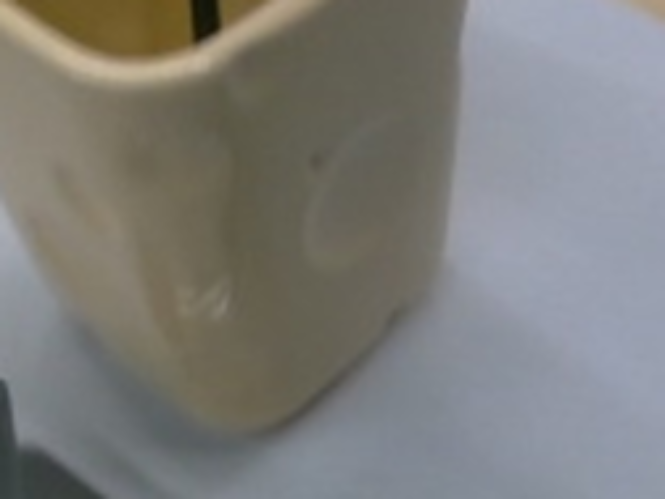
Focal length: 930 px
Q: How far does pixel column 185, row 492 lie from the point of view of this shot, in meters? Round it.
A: 0.21 m.
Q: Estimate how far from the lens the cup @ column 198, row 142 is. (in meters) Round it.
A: 0.14 m.
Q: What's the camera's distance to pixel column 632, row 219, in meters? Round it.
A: 0.25 m.
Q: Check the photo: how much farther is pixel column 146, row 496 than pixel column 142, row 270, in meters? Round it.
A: 0.04 m.
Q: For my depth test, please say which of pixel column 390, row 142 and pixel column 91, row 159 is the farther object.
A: Pixel column 390, row 142.
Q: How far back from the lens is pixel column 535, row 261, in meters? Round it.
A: 0.24 m.
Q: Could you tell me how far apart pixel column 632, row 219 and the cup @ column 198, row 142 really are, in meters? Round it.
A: 0.15 m.
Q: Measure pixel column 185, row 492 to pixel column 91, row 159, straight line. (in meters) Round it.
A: 0.09 m.
